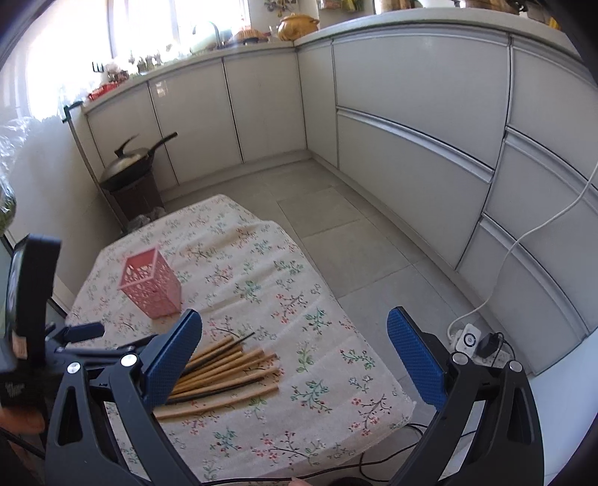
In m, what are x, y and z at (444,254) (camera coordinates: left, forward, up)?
(-0.459, 0.597, -0.021)

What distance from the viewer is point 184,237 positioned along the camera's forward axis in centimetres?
50.6

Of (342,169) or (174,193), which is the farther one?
(174,193)

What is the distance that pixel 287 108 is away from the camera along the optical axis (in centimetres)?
115.3

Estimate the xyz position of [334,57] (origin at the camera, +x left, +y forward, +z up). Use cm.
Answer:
(-16.2, 69.1, 77.3)

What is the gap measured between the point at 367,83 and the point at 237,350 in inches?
33.37

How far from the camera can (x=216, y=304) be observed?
0.365 meters

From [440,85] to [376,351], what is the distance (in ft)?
2.287

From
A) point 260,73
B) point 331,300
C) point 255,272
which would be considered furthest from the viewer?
point 260,73

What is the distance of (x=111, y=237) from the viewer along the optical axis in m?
0.921

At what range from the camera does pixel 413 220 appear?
702mm

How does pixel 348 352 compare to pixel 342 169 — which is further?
pixel 342 169

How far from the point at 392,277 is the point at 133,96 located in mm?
1446

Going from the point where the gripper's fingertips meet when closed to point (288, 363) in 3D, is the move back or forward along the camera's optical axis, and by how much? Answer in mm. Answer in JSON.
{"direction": "forward", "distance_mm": 157}

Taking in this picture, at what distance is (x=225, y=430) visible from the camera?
0.215 metres

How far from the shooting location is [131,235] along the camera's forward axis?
1.798 feet

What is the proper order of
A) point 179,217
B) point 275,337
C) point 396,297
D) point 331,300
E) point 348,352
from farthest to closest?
point 396,297 > point 179,217 > point 331,300 > point 275,337 > point 348,352

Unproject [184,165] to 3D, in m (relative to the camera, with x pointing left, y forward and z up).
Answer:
(0.632, 1.149, 0.465)

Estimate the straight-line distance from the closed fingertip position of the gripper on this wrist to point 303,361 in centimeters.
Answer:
19.7

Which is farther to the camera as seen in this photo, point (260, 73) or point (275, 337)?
point (260, 73)

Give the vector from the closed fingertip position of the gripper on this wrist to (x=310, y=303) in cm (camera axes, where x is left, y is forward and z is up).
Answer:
(-2.4, 22.3, -5.0)

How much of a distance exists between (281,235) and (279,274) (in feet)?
0.369

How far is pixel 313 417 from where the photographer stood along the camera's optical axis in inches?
8.87

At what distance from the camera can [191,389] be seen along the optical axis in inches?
10.21

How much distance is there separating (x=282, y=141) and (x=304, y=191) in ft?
1.324

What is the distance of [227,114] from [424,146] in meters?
1.000

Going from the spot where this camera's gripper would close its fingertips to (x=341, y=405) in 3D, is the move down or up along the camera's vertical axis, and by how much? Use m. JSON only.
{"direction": "down", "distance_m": 0.159}
